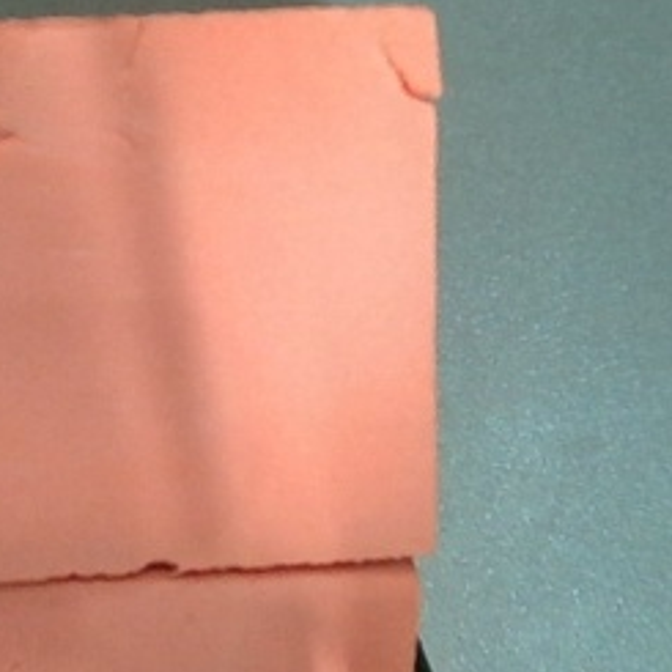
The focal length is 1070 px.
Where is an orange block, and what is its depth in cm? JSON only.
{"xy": [168, 215], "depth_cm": 11.4}
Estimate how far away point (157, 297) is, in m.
0.11
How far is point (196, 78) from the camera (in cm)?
11.2
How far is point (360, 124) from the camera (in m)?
0.11
